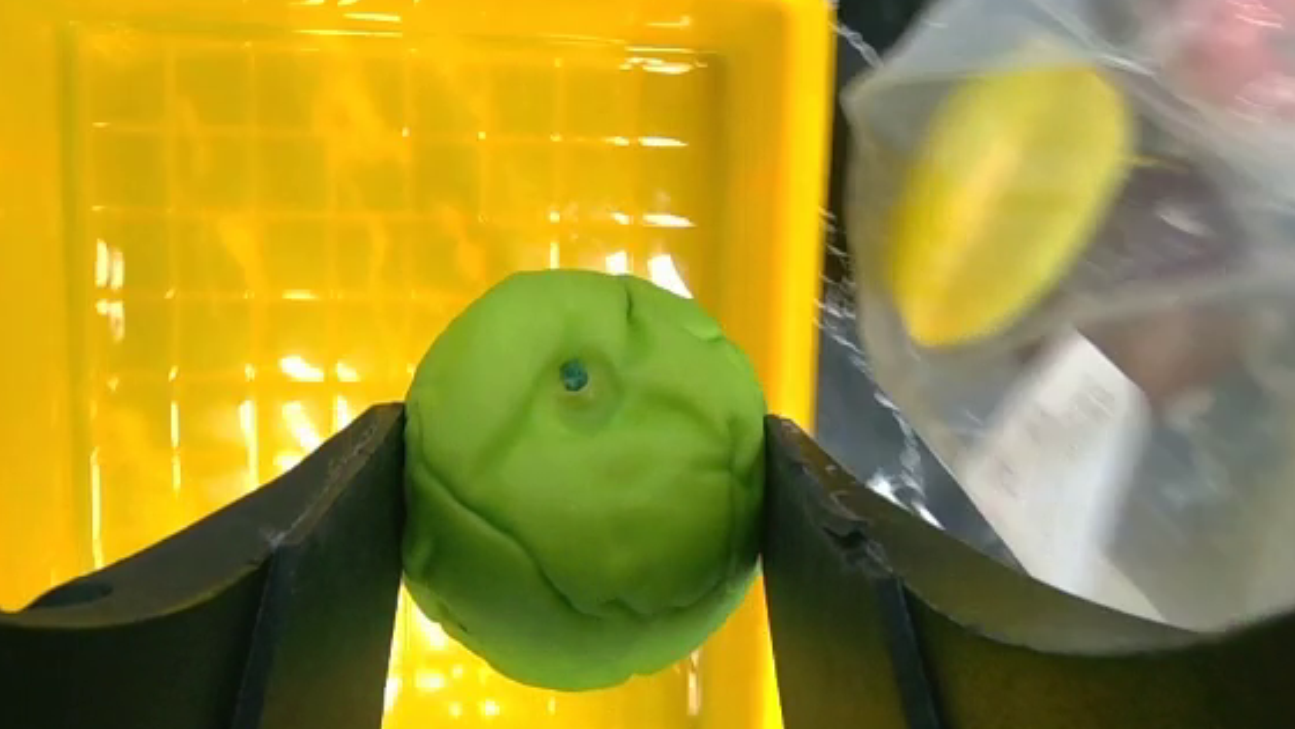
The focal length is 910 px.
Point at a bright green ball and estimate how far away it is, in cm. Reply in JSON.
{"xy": [583, 542], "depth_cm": 10.9}
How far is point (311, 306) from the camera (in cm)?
30.6
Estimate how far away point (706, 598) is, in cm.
11.9
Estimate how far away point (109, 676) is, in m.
0.06
